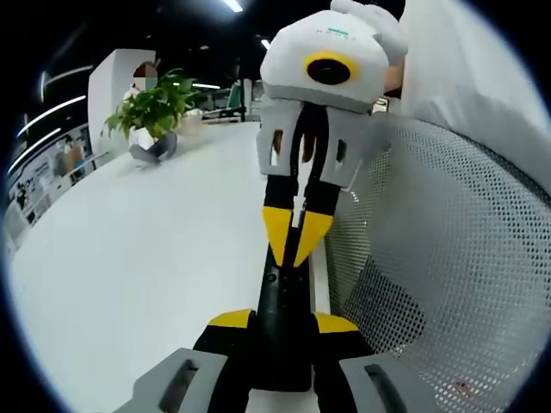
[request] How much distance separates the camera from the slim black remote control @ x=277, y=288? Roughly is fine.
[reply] 121 mm
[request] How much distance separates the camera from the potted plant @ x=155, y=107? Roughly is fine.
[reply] 376 mm
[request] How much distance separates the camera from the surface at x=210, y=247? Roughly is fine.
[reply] 180 mm
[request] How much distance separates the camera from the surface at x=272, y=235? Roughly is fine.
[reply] 135 mm
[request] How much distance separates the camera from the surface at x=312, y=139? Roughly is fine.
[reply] 140 mm
